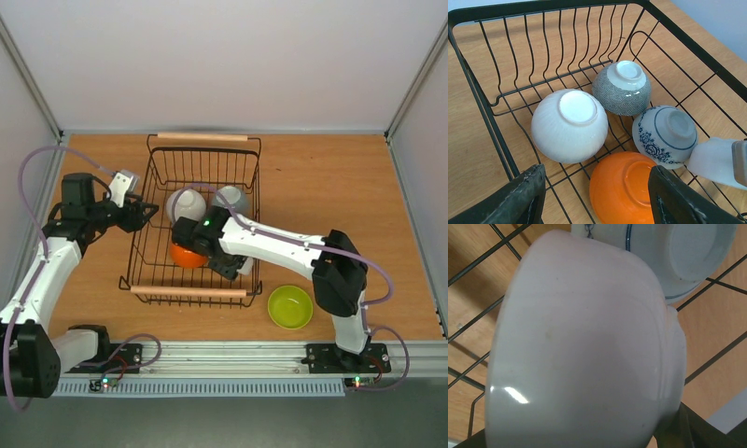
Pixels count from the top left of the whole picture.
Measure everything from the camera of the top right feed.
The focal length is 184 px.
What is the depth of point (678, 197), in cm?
6.3
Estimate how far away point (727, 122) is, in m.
0.438
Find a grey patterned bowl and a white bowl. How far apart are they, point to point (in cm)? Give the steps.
Grey patterned bowl: pixel (622, 88), depth ≈ 30.7 cm
White bowl: pixel (570, 125), depth ≈ 23.5 cm
Offset in the image plane ≈ 9.4 cm
Depth offset = 30.7 - 23.5 = 7.2 cm
Straight-line distance = √(offset in the image plane² + depth offset²) = √(9.4² + 7.2²) = 11.8 cm
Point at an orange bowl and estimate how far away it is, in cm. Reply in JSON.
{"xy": [628, 192], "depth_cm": 21.5}
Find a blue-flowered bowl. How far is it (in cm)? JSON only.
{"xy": [665, 135], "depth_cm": 27.7}
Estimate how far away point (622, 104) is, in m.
0.303
